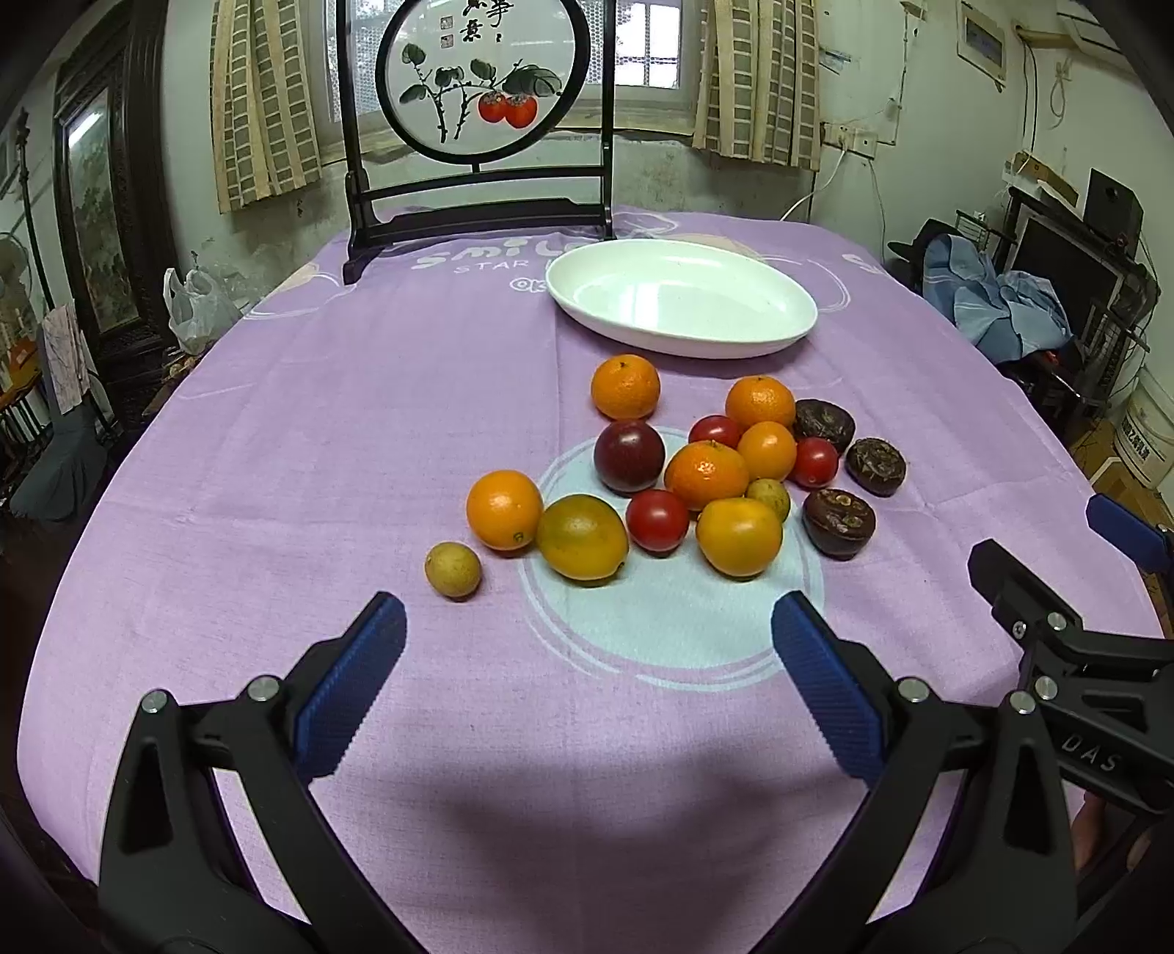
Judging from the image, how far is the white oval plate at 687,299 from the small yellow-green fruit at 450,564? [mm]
They're about 348 millimeters apart.
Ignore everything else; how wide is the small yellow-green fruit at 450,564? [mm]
Around 26 millimeters across.
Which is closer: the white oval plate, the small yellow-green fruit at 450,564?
The small yellow-green fruit is closer.
